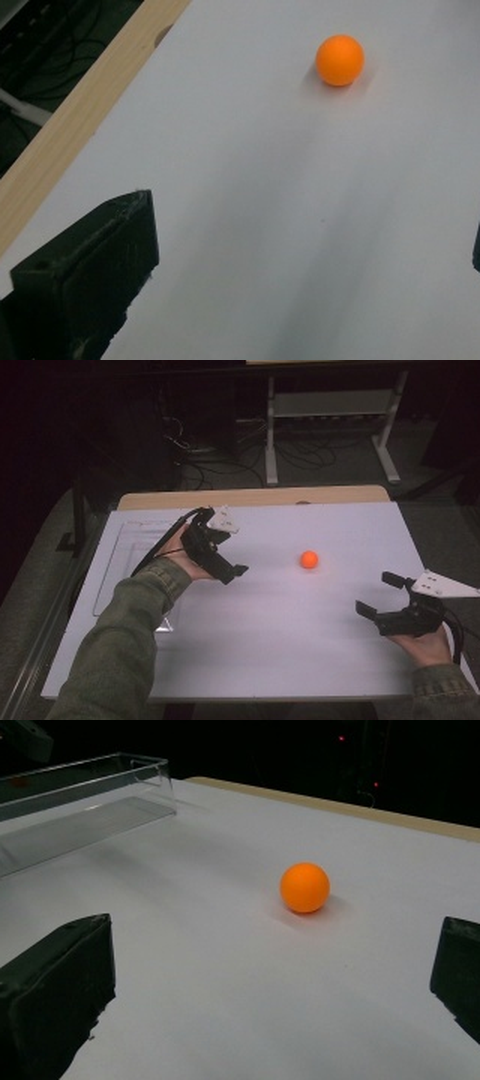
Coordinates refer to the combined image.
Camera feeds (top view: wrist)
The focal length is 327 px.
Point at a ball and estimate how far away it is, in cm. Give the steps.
Pixel: (339, 60)
Edges: (339, 35), (339, 86)
Span in pixels = 86 - 35 = 51 px
Real span ~ 4.0 cm
Depth = focal length * real span / span in pixels = 327 * 4.0 / 51 = 25.6 cm
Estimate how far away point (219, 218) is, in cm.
26.8
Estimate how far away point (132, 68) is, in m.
0.385
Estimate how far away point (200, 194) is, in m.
0.281
